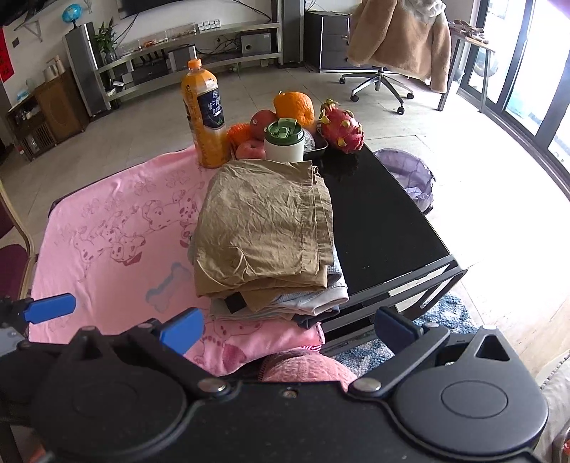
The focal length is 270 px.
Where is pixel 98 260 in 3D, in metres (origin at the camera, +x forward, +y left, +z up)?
(0.475, 0.432, -0.032)

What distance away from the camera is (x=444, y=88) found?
1.273 m

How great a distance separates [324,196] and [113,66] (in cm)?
228.3

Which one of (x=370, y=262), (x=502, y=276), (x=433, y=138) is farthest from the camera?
(x=433, y=138)

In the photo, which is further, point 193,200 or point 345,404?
point 193,200

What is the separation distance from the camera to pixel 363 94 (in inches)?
65.97

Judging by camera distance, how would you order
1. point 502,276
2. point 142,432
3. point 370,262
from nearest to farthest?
1. point 142,432
2. point 370,262
3. point 502,276

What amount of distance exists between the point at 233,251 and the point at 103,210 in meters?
0.457

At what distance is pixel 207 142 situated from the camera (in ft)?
1.890

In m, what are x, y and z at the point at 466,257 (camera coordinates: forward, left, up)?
(0.921, -0.726, -0.048)

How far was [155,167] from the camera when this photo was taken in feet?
2.077

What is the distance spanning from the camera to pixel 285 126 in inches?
20.52

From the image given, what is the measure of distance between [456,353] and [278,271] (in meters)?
0.284

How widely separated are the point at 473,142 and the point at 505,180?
14.61 inches

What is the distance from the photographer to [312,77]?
6.105ft

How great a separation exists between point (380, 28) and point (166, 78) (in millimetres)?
1715

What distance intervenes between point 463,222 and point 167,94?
2314 millimetres

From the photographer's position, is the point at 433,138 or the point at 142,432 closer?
the point at 142,432

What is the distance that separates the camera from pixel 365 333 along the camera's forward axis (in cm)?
72.6

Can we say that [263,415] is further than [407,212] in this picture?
No

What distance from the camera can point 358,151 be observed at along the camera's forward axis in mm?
693

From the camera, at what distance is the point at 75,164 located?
136.3cm

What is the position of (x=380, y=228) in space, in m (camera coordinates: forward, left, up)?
(0.542, -0.189, 0.038)
